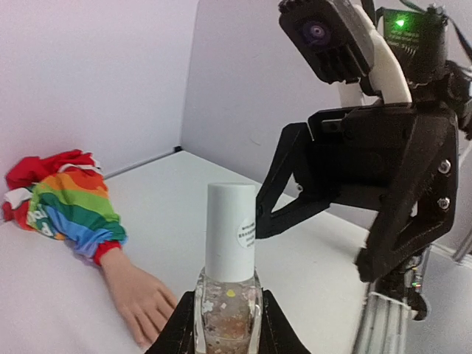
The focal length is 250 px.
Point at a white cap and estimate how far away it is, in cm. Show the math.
Location: (231, 200)
Edge pixels: (206, 232), (254, 233)
Apparent size = √((254 − 206)² + (233 − 232)²) = 48 px
Actual size ≈ 1.5 cm
Distance = focal length × actual size ÷ apparent size = 250 × 1.5 ÷ 48 = 7.8 cm
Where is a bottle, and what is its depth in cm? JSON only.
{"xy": [228, 290], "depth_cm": 7.4}
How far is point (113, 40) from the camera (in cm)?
55.2
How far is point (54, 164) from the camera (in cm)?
50.1
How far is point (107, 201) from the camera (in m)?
0.445
